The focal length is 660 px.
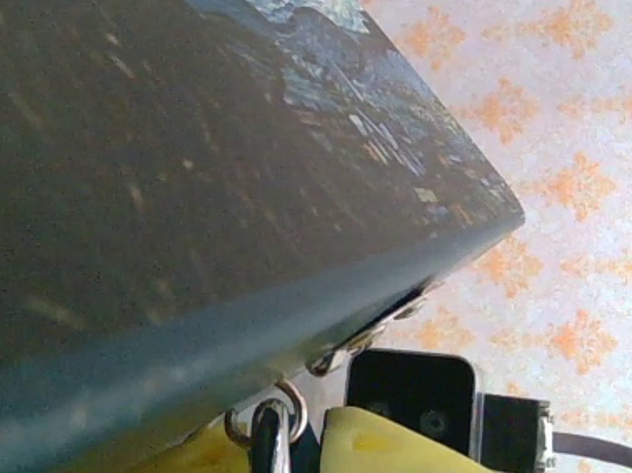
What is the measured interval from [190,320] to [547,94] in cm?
60.2

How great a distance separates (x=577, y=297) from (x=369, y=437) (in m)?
0.58

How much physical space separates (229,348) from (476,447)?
17.0 cm

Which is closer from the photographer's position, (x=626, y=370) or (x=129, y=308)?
(x=129, y=308)

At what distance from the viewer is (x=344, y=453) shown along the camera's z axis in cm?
7.6

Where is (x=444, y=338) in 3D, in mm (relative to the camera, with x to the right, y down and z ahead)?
(124, 99, 653)

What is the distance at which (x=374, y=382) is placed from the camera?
22.3cm

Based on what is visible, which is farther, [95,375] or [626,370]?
[626,370]

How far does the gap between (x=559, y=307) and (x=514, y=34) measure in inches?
10.05

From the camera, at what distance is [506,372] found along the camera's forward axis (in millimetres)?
644

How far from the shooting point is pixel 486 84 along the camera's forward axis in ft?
2.01

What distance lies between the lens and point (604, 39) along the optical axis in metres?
0.58

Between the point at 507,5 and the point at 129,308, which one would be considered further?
the point at 507,5

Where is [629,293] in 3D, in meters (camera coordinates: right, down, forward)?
(0.281, 0.051, 0.605)

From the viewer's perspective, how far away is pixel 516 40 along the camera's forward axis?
0.60 m

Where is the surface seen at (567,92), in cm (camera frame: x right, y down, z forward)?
(22.6, -13.0, 59.6)

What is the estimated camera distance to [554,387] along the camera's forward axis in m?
0.63

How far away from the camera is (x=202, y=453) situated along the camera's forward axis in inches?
2.85

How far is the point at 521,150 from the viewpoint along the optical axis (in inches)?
24.14

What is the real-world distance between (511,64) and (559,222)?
152mm
